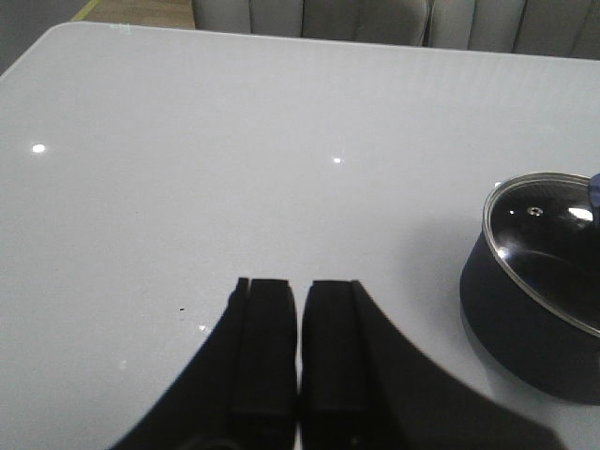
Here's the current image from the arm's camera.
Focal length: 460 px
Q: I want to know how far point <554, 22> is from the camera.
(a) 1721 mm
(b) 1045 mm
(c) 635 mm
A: (b) 1045 mm
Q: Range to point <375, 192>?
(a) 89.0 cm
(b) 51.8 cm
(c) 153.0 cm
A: (b) 51.8 cm
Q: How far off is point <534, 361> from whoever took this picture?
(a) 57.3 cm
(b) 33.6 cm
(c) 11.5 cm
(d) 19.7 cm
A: (b) 33.6 cm
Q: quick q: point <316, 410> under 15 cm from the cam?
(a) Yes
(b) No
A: (a) Yes
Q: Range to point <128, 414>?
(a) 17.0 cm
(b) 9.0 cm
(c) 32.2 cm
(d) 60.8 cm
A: (c) 32.2 cm
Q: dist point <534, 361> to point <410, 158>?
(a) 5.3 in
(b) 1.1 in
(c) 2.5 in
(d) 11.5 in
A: (d) 11.5 in
